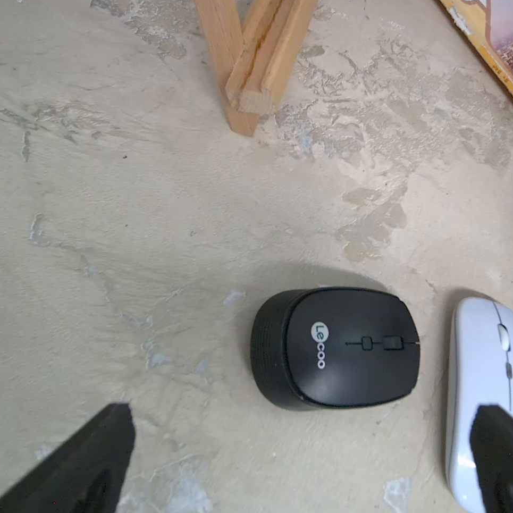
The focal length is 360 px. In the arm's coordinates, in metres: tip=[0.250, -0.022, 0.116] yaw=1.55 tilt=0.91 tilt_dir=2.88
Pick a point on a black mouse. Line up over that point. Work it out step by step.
Black mouse: at (338, 345)
Where the gripper would land: (249, 403)
Offset right in the image ≈ 0.037 m
Offset up in the image ≈ 0.025 m
Image right, in the arm's axes = (cos(yaw), sin(yaw)) = (cos(1.55), sin(1.55)) = (0.021, 1.000)
Image up, in the arm's axes = (-sin(yaw), cos(yaw)) = (-1.000, 0.021)
Move = offset right * image right + offset up * image up = 0.037 * (0.021, 1.000) + 0.025 * (-1.000, 0.021) = (-0.024, 0.038) m
New position = tip + move = (0.250, -0.022) + (-0.024, 0.038) = (0.226, 0.016) m
Distance to move = sqrt((-0.024)^2 + 0.038^2) = 0.045 m
Already lined up (within 0.02 m)? 0.045 >= 0.02, so no
